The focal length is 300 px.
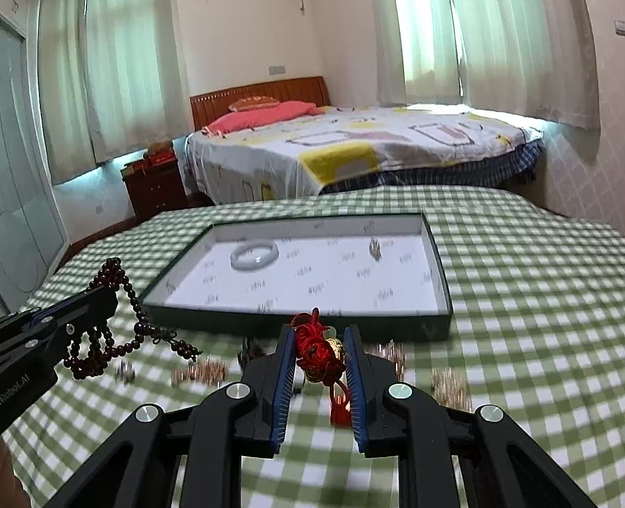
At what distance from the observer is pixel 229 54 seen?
88.64 inches

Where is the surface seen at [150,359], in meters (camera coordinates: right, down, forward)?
(-0.170, 0.109, 0.266)

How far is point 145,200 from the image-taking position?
2.038m

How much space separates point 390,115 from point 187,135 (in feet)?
5.472

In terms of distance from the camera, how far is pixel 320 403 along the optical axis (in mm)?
207

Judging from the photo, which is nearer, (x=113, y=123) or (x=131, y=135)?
(x=113, y=123)

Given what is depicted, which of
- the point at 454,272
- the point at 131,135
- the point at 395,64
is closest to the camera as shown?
the point at 454,272

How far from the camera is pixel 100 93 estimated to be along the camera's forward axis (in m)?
1.708

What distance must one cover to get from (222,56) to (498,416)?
2992 mm

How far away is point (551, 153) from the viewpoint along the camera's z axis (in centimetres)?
118.8

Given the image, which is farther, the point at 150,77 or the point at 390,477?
the point at 150,77

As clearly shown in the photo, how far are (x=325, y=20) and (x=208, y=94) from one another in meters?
1.383

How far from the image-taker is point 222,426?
0.203ft

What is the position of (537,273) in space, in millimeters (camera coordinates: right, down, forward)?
(276, 22, 290)

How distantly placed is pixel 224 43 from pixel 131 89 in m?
0.954

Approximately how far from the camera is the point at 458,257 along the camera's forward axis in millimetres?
348

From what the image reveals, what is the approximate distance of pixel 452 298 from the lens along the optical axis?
0.285 metres

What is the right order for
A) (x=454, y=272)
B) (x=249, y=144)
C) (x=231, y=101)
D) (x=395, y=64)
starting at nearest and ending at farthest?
(x=454, y=272) < (x=249, y=144) < (x=395, y=64) < (x=231, y=101)

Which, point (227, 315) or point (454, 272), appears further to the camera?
point (454, 272)

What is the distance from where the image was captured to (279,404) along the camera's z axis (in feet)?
0.248

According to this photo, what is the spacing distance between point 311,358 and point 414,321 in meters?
0.148

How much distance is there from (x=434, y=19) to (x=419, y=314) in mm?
1997

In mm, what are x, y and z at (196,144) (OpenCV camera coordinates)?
(-823, -780, 1915)
